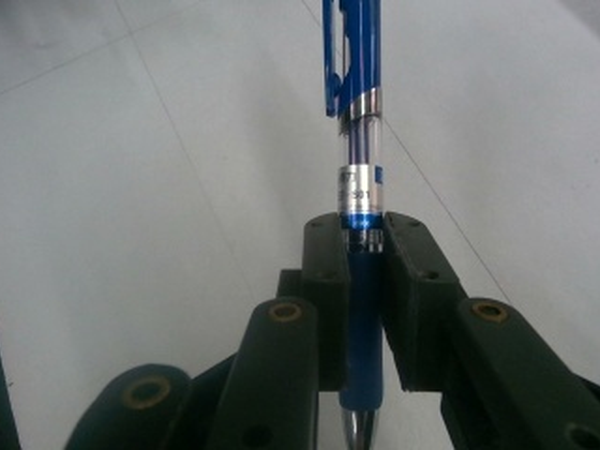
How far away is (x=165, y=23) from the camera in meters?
0.229

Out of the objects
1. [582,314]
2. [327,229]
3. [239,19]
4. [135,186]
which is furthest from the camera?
[239,19]

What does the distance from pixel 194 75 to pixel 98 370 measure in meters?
0.147

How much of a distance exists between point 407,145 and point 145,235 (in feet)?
0.421

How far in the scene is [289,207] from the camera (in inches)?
7.35

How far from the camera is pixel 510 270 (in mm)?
164

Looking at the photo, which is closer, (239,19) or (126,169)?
(126,169)

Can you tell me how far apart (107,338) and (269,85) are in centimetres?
14.0

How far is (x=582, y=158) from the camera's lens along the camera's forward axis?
0.569ft

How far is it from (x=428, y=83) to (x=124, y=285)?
17.1 centimetres

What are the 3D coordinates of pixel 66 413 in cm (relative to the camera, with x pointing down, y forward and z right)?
(7.7, 17.3, -9.5)

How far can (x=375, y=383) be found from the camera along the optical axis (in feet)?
0.287

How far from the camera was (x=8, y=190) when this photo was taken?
8.20 inches

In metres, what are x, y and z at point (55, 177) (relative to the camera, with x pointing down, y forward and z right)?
(-0.024, 0.207, -0.120)

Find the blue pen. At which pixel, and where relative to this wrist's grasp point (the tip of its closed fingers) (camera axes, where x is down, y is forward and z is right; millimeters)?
[357,149], offset (-23, -24, -3)

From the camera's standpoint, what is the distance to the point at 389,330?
81 mm

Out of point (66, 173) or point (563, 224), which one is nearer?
point (563, 224)

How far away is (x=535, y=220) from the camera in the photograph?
0.553 ft
